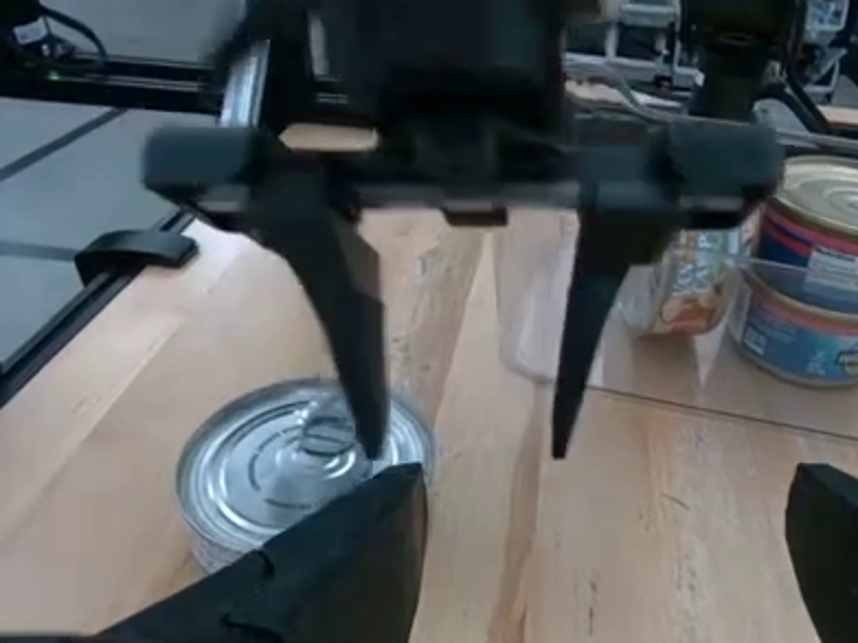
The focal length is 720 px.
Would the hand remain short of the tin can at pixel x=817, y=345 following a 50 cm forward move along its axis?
No.
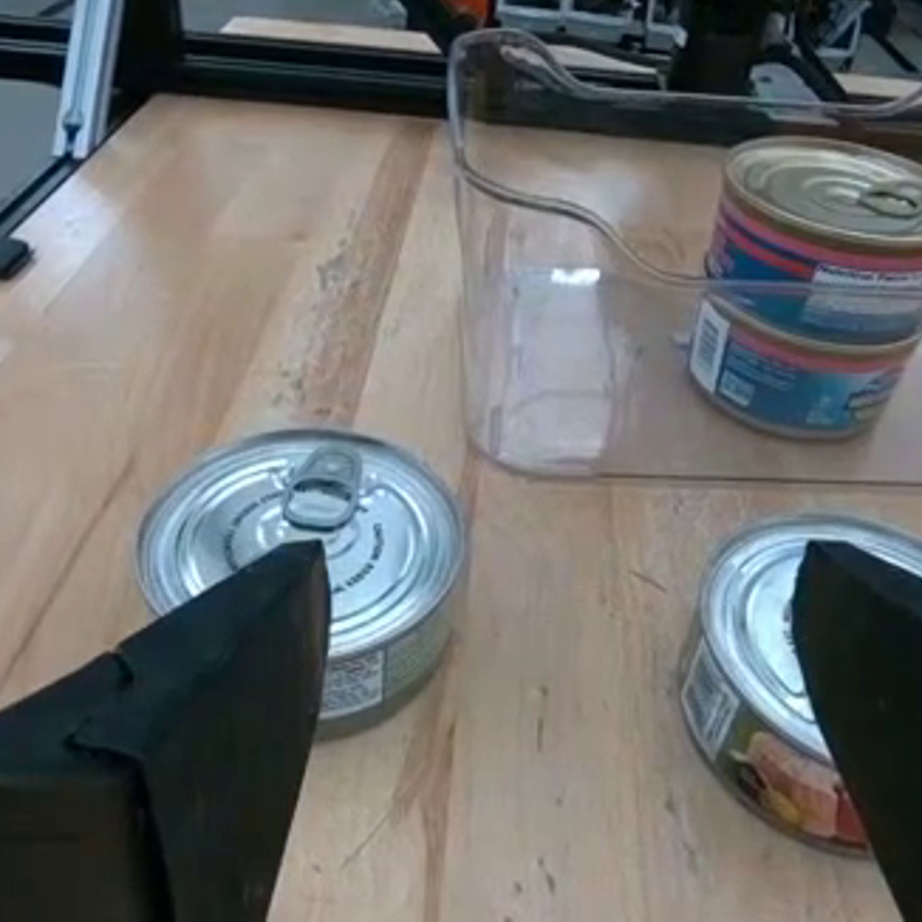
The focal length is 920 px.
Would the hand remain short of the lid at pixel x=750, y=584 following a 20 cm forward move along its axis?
No.
